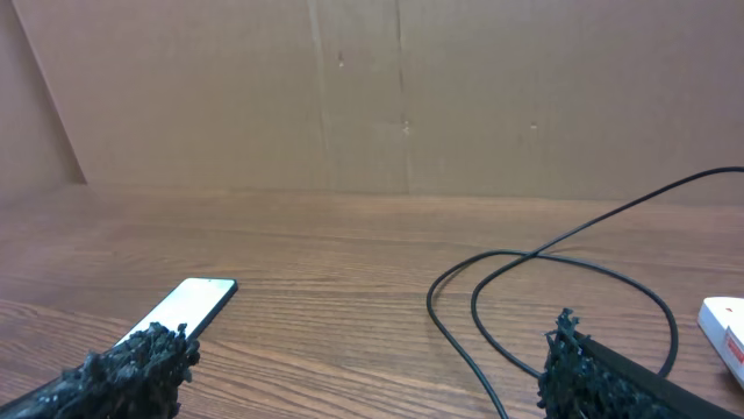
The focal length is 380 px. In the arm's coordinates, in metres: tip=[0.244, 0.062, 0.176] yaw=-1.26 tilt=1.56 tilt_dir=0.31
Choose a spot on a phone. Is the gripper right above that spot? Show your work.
Phone: pixel (194, 302)
Spot straight below the gripper: below the image
Offset right in the image ≈ -0.217 m
Offset up in the image ≈ 0.266 m
Image right, in the arm's axes = (cos(yaw), sin(yaw)) = (cos(-1.26), sin(-1.26)) = (0.306, -0.952)
Image up, in the arm's axes = (-sin(yaw), cos(yaw)) = (0.952, 0.306)
Move = offset right * image right + offset up * image up = -0.217 * (0.306, -0.952) + 0.266 * (0.952, 0.306) = (0.187, 0.288) m
Goal = tip + move = (0.244, 0.062) + (0.187, 0.288) = (0.431, 0.350) m
Distance to move = sqrt(0.187^2 + 0.288^2) = 0.343 m
Lined up (within 0.02 m)? 0.343 >= 0.02, so no
